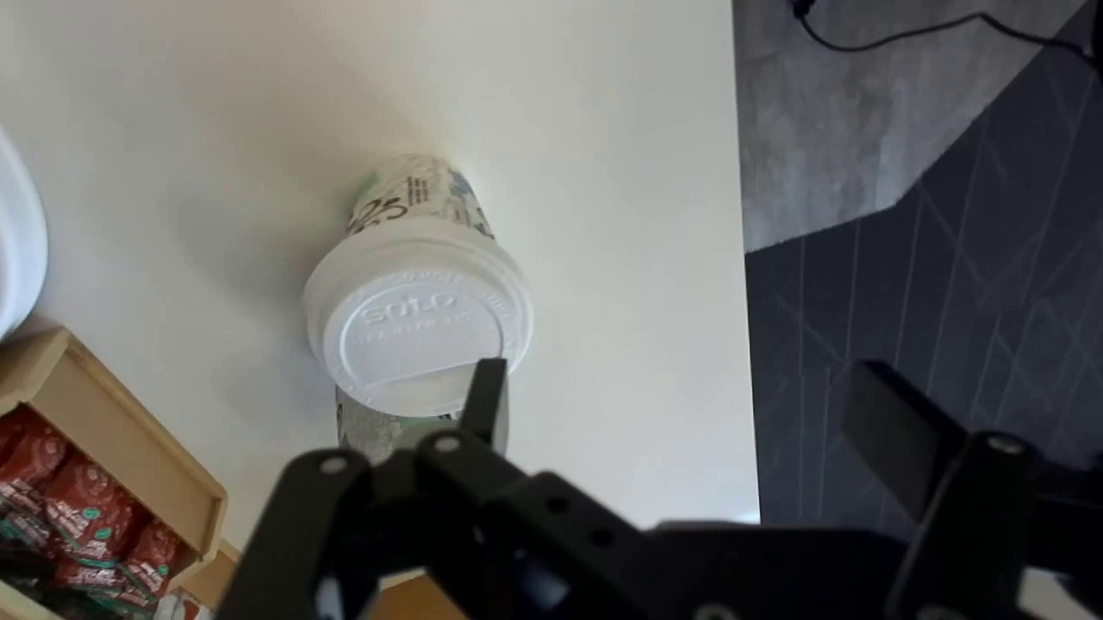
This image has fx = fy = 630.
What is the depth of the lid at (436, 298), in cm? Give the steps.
Actual size ~ 8.0 cm
Endpoints: (332, 377), (501, 250)
Size in the image = sqrt((501 - 332)**2 + (377 - 250)**2) = 211 px
Distance = focal length * actual size / size in the image = 630 * 8.0 / 211 = 23.9 cm
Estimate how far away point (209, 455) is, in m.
0.429
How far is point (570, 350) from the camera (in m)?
0.429
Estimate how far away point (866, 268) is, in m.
1.615
